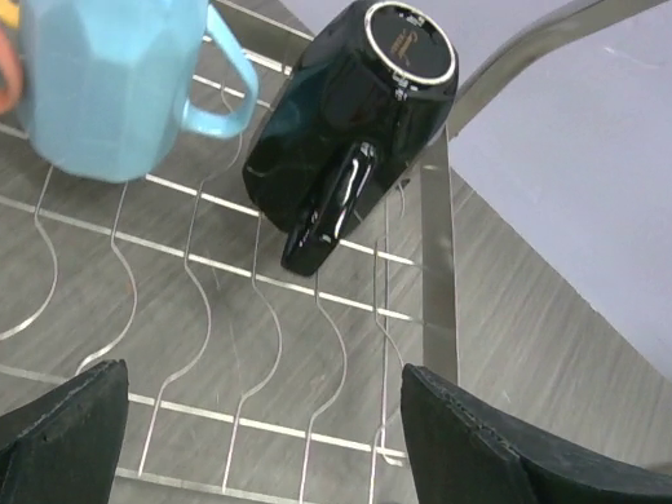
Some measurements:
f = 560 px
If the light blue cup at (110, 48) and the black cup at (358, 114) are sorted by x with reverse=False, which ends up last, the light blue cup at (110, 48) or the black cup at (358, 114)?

the black cup

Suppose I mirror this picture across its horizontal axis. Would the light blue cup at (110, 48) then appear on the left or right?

left

